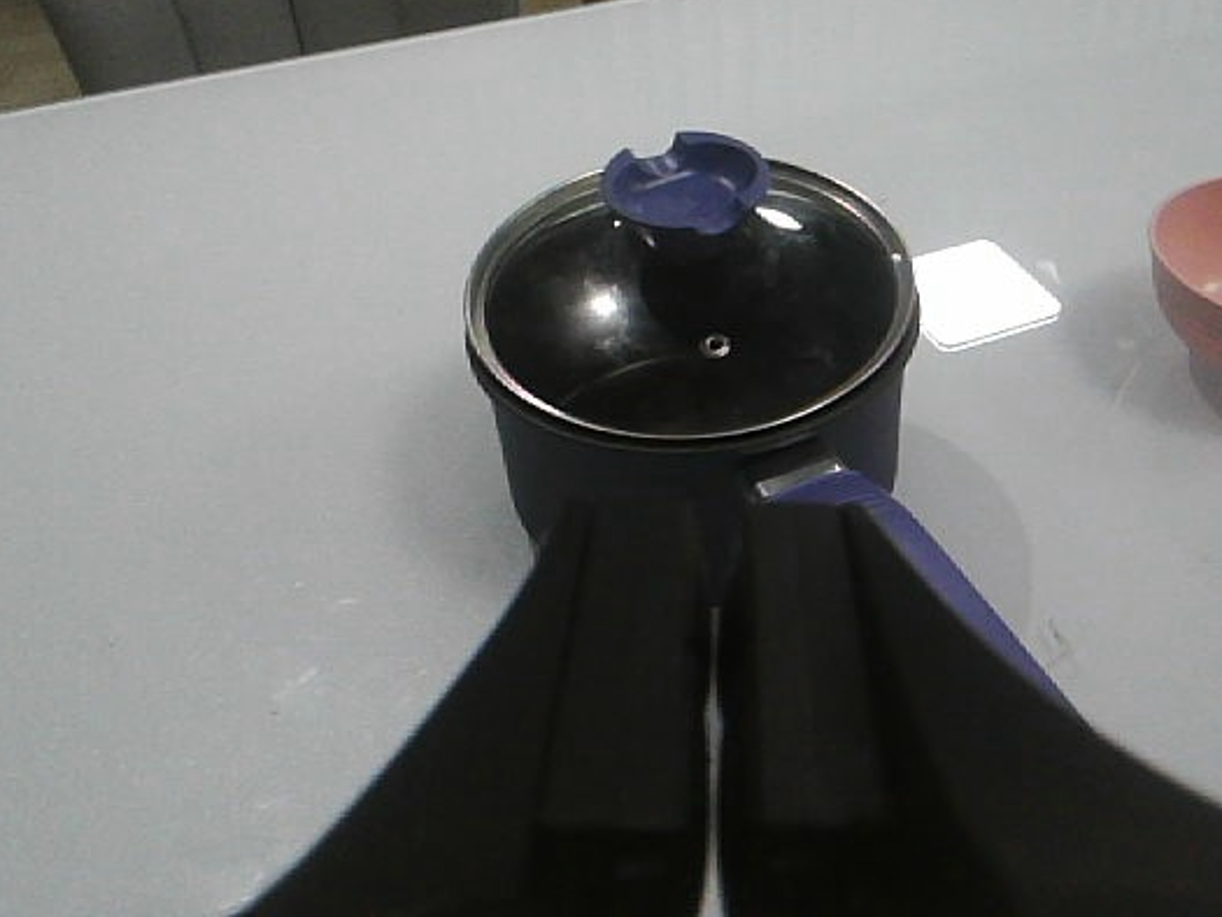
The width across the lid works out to 0.170 m.
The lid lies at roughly 0.411 m from the camera.
